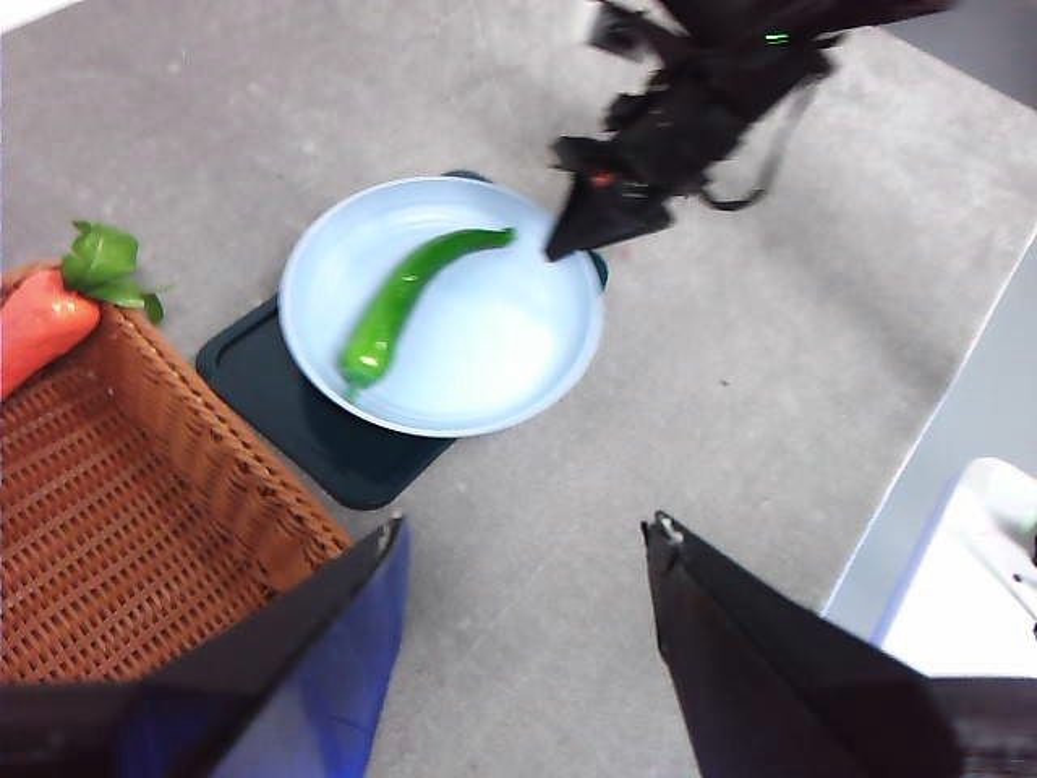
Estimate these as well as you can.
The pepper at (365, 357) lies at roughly 457 mm from the camera.
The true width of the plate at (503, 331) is 211 mm.
